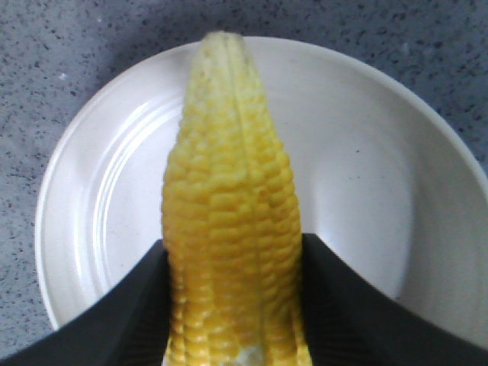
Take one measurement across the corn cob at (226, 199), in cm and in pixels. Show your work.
True span ≈ 3.7 cm
Opposite edges: (163, 201), (296, 197)
Apparent span = √((296 - 163)² + (201 - 197)²) = 133 px
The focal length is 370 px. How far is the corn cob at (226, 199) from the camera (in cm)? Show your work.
Distance = focal length × true span / apparent span = 370 × 3.7 / 133 = 10.3 cm
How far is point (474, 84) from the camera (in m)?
0.138
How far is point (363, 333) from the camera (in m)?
0.069
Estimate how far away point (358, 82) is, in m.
0.131
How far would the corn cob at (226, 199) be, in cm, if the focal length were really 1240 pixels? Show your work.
Distance = focal length × true span / apparent span = 1240 × 3.7 / 133 = 34.5 cm
